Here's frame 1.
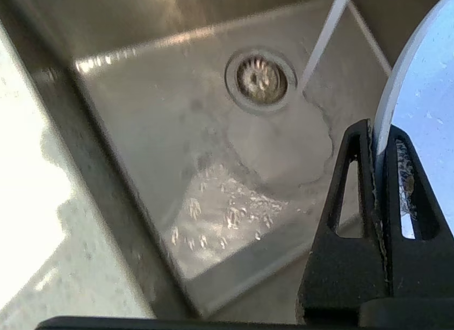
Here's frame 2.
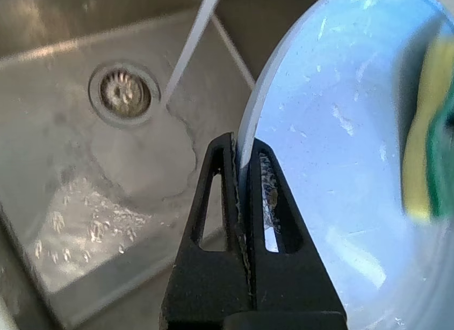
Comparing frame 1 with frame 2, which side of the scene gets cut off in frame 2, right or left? left
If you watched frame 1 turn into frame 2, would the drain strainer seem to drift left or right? left
